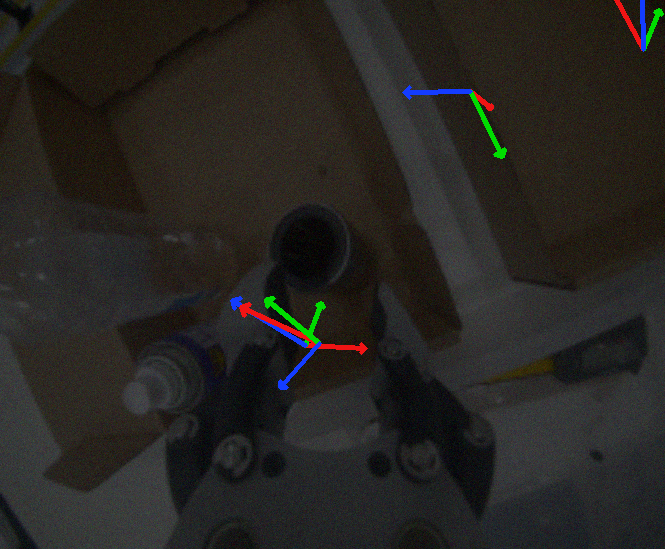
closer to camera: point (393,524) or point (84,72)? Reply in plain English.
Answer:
Should be point (393,524).
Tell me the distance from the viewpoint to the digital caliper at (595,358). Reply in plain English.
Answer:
It's about 17.4 cm away.
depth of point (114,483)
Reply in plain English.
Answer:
It's roughly 26.8 cm from the lens.
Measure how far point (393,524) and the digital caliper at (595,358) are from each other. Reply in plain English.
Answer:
Around 22.2 cm, point to point.
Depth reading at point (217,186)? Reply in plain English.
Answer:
Approximately 21.8 cm.
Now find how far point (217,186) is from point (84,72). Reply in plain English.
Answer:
Just about 14.3 cm.
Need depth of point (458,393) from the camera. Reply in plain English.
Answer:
The camera is 20.6 cm from point (458,393).
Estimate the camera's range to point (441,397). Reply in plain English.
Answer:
It's roughly 8.1 cm from the lens.
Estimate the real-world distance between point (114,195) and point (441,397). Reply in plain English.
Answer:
Around 27.8 cm.
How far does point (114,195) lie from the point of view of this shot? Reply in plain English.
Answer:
Roughly 20.6 cm.
